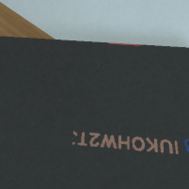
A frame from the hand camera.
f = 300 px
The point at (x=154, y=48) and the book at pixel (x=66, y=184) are 0.10 m apart.
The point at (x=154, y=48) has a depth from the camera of 0.20 m.
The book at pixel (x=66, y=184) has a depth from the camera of 0.14 m.
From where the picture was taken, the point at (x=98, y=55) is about 0.19 m away.
